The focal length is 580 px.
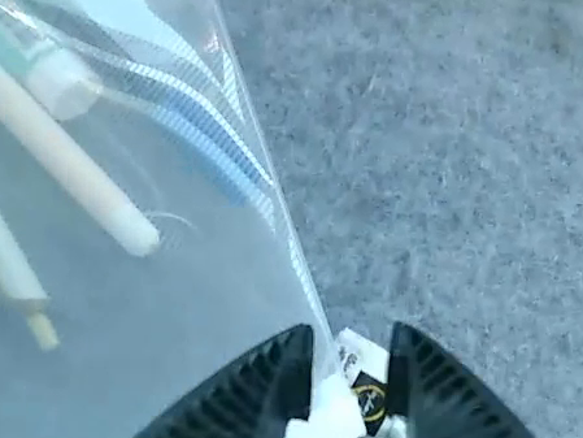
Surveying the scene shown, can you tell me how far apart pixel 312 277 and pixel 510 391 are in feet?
0.277

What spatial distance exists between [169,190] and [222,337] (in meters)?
0.053

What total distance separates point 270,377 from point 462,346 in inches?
4.78

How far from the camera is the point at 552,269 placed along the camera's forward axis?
8.71 inches

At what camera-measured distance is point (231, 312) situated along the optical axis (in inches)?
7.80

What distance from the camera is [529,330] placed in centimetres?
21.3

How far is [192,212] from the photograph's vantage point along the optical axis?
0.204 meters

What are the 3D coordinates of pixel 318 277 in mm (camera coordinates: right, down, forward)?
(10, 21, 206)

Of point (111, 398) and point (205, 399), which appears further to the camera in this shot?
point (111, 398)

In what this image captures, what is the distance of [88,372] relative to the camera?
189 millimetres

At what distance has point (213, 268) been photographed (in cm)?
20.1

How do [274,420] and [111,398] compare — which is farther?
[111,398]

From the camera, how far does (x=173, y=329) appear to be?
0.639 ft

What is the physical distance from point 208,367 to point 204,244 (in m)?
0.040

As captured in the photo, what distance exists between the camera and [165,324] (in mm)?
195

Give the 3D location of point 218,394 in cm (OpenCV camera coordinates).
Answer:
(-1.2, 3.0, 10.1)

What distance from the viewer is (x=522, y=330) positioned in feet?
0.698

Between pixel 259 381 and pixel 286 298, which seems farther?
pixel 286 298

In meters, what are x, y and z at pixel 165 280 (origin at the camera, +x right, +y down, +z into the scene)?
(-0.041, 0.020, 0.198)

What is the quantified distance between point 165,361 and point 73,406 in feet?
0.095

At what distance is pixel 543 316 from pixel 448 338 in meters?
0.041
